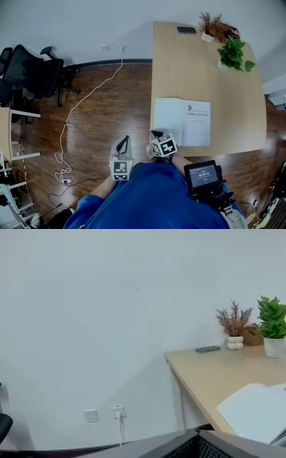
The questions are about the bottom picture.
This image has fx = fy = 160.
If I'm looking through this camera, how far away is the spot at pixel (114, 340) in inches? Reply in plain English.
The distance between the lens and the spot at pixel (114, 340) is 38.9 inches.
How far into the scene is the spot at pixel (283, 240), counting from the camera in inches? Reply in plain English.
The estimated depth of the spot at pixel (283, 240) from the camera is 34.4 inches.
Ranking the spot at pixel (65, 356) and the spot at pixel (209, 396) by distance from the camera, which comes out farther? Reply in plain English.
In terms of distance to the camera, between the spot at pixel (65, 356) and the spot at pixel (209, 396) the larger belongs to the spot at pixel (65, 356).
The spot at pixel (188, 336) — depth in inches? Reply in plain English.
The photo places the spot at pixel (188, 336) at a depth of 38.9 inches.
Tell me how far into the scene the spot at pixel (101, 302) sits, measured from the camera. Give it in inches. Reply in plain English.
The distance between the camera and the spot at pixel (101, 302) comes out to 37.6 inches.
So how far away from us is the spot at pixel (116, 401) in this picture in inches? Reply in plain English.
In this image, the depth of the spot at pixel (116, 401) is roughly 41.1 inches.
